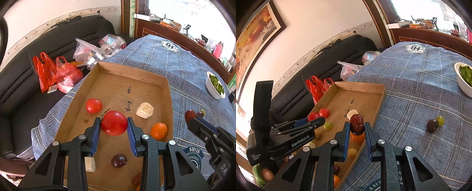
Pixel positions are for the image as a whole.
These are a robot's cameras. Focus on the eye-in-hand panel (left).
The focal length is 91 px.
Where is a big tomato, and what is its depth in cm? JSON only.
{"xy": [114, 122], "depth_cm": 10.3}
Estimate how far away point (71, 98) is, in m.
0.222
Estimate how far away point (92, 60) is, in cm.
69.0
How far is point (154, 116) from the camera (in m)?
0.196
